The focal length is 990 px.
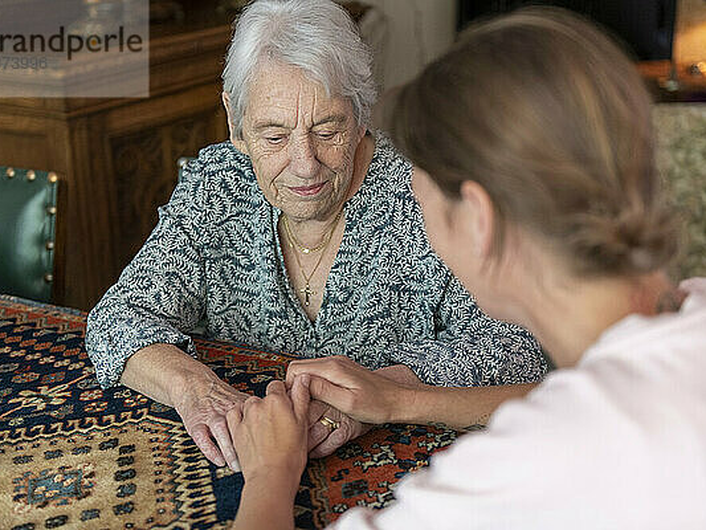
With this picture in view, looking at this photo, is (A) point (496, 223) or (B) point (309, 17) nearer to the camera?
(A) point (496, 223)

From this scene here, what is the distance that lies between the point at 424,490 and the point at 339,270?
995 mm

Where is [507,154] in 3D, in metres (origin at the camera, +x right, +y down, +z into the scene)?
(0.15, -0.11, 0.98)

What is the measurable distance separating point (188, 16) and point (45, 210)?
6.30 ft

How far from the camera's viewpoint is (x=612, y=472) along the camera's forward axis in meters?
0.87

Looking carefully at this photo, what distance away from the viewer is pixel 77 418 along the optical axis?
5.01 feet

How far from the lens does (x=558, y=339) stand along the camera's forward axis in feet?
3.58

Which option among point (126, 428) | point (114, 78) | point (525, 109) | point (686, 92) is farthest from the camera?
point (686, 92)

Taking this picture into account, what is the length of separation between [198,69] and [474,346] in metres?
2.23

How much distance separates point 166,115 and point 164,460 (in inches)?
90.4

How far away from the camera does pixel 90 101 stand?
3.16m

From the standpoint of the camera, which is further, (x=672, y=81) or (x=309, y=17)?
(x=672, y=81)

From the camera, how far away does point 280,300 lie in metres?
1.95

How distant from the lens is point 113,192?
10.9 feet

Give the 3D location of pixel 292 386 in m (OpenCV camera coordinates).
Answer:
(-0.09, 0.19, 1.51)

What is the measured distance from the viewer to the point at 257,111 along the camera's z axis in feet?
5.77

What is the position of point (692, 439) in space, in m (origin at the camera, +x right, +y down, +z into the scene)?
(0.30, 0.15, 0.87)

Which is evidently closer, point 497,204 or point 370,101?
point 497,204

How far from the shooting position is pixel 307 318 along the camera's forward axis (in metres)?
1.95

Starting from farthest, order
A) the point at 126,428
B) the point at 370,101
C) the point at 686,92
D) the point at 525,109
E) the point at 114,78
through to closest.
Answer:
the point at 686,92 > the point at 114,78 > the point at 370,101 > the point at 126,428 > the point at 525,109

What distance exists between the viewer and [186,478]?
1.36 m

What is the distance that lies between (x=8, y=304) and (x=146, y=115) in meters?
1.60

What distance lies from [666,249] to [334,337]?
1.01 m
